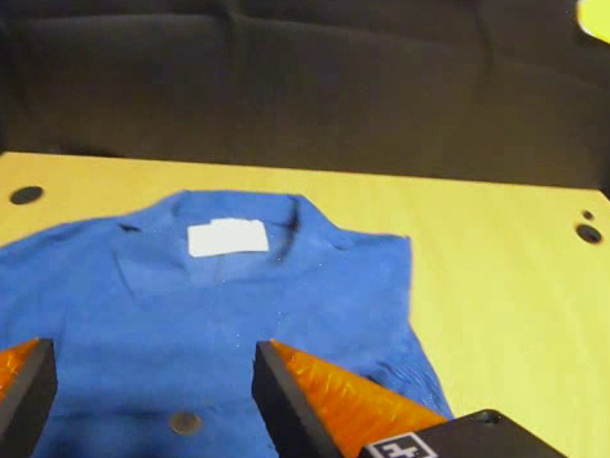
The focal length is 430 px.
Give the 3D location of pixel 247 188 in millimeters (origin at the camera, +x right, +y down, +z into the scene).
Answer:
(-79, -63, 566)

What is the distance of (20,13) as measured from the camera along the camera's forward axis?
387 millimetres

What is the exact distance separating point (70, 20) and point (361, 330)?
53.4 centimetres

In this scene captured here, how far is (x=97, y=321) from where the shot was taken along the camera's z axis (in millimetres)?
317

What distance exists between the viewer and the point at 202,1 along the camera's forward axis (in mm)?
419

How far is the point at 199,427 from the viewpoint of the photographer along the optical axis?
0.26 m

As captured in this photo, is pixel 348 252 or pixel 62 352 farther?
pixel 348 252

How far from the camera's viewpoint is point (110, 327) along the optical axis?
0.31 m

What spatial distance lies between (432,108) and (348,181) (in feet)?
0.57

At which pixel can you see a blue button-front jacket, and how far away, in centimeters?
(197, 307), 35.1 centimeters

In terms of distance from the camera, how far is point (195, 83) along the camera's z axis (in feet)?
1.66

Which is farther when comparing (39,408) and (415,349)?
(415,349)

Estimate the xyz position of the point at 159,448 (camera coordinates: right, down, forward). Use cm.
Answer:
(-8.2, 17.7, 24.2)

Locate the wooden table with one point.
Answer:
(518, 320)

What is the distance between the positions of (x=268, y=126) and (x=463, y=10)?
333 mm

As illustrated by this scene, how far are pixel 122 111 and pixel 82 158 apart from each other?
5.14 inches

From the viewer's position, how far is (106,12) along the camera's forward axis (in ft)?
1.35

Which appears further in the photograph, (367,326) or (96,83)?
(96,83)

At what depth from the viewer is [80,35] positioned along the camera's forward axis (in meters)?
0.43

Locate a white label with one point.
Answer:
(228, 237)
